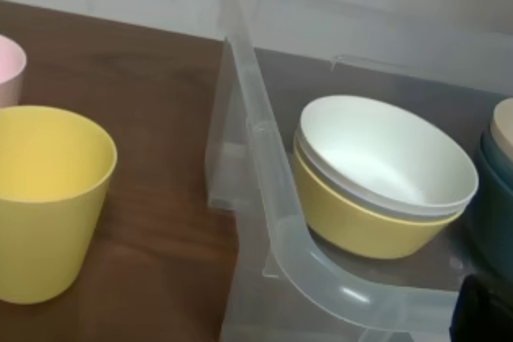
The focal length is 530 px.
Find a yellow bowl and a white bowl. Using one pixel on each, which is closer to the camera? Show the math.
Yellow bowl: pixel (370, 233), depth ≈ 32.6 cm
White bowl: pixel (388, 158), depth ≈ 39.8 cm
Depths: 32.6 < 39.8
Answer: yellow bowl
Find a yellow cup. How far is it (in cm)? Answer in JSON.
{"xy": [33, 157], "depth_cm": 29.2}
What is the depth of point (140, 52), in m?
0.55
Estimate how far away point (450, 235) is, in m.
0.39
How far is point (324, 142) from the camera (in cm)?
39.4
